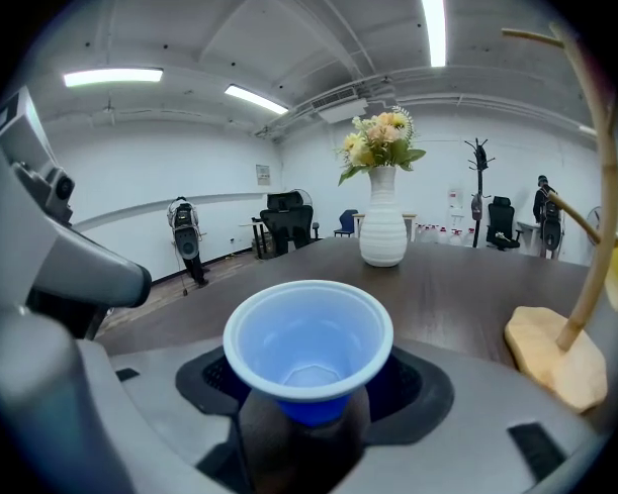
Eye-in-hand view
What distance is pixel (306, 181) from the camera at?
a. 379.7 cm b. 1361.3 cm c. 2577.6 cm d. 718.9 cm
a.
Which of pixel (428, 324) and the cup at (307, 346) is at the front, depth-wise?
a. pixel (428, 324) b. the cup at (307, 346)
b.
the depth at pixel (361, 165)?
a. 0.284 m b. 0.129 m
a.
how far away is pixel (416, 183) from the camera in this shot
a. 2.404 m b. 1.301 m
a.
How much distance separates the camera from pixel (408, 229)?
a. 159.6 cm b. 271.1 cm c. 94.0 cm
b.
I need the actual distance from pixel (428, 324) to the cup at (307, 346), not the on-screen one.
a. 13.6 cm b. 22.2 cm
a.
